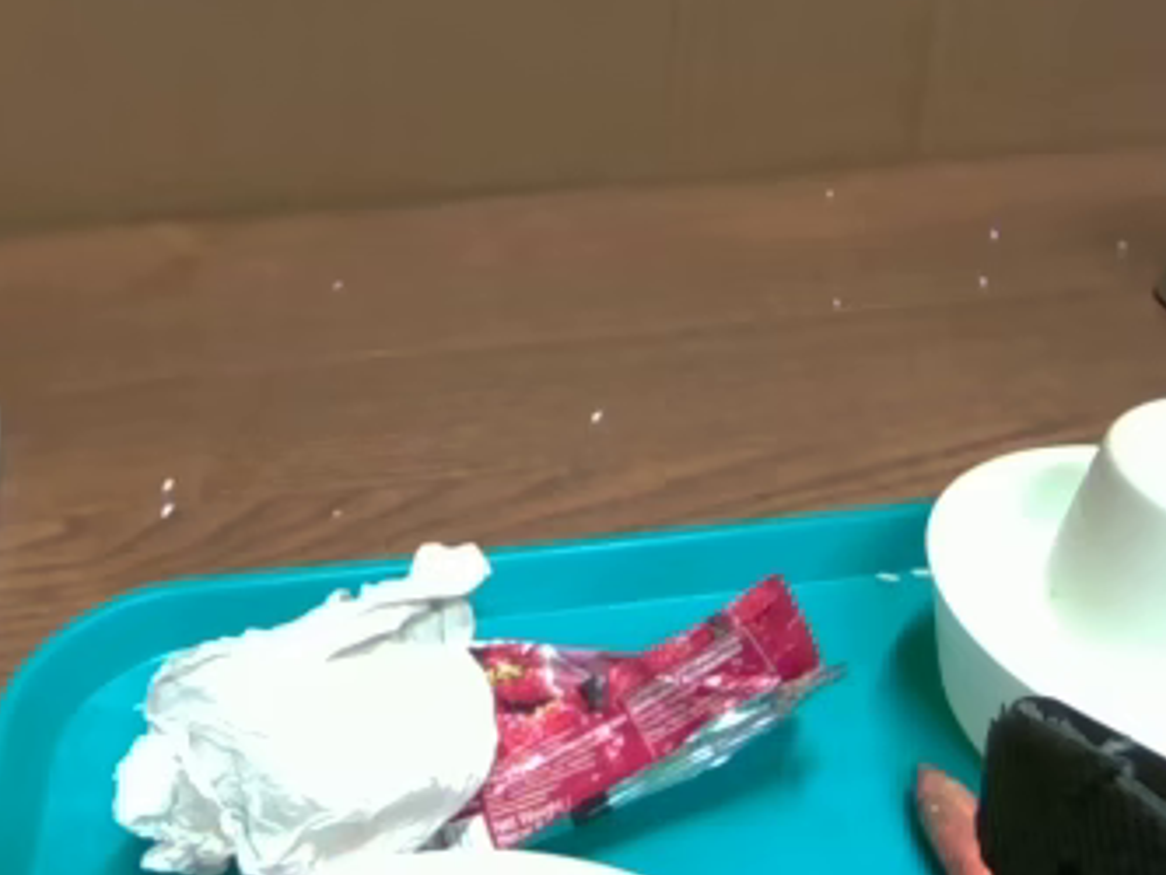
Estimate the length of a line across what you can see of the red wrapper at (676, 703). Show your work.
True size ~ 8.1 cm
Edge pixels: (497, 746), (821, 669)
Size in pixels = sqrt((821 - 497)**2 + (746 - 669)**2) = 333 px
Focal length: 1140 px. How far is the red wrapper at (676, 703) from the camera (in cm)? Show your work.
Depth = focal length * true size / size in pixels = 1140 * 8.1 / 333 = 27.7 cm
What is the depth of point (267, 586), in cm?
33.6
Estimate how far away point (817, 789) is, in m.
0.28
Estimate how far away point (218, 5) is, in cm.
55.9
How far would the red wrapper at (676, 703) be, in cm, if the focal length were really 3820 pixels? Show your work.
Depth = focal length * true size / size in pixels = 3820 * 8.1 / 333 = 92.9 cm
